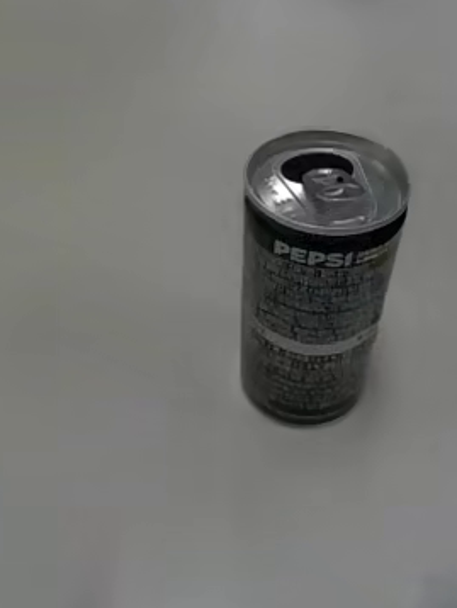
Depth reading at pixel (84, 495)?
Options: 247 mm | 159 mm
247 mm

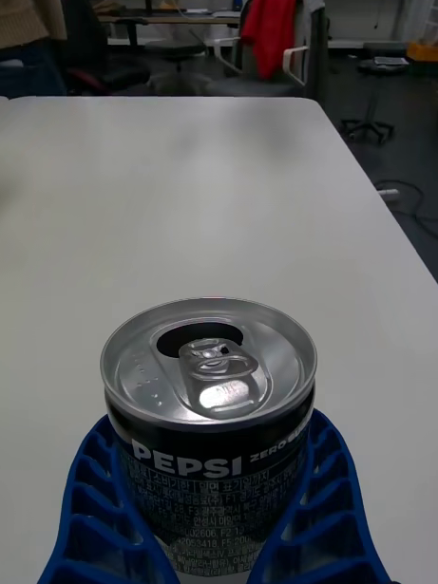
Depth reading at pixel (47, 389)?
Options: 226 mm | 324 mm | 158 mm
226 mm

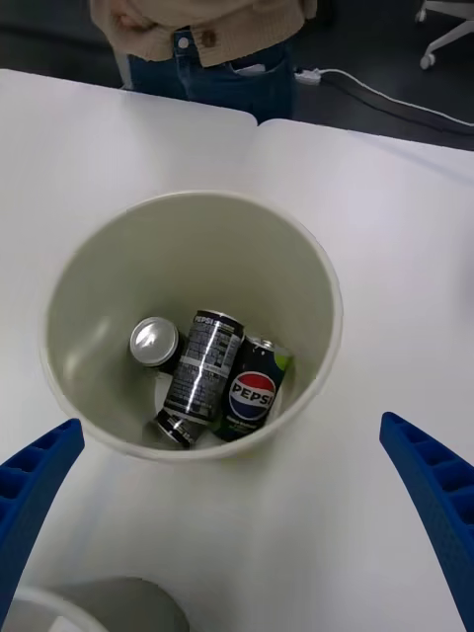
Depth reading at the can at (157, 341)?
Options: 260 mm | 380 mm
380 mm

